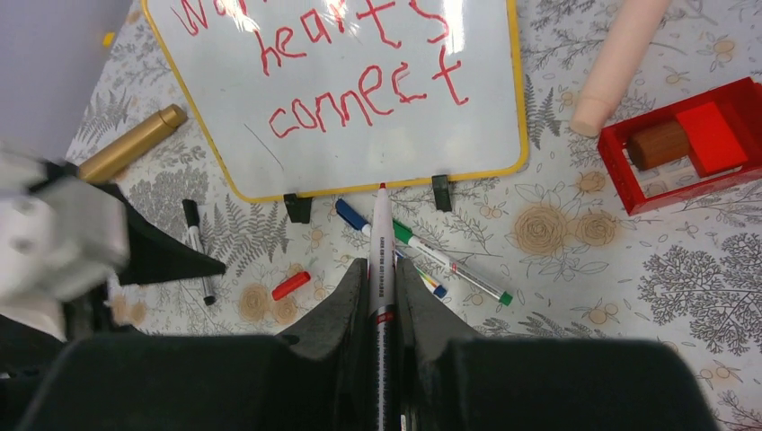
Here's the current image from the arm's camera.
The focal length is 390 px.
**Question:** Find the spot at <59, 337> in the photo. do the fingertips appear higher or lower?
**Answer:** Higher

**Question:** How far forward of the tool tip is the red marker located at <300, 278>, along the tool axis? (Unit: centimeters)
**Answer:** 11.9 cm

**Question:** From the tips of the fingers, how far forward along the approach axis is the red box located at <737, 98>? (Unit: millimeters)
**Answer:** 155 mm

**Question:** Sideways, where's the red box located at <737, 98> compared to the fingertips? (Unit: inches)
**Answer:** 9.7 in to the right

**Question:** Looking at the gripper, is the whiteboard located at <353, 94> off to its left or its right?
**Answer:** Left

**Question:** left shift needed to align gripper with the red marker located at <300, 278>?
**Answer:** Yes

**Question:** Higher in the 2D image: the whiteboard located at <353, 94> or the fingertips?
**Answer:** The whiteboard located at <353, 94>

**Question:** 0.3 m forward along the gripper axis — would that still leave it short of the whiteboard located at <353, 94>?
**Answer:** No

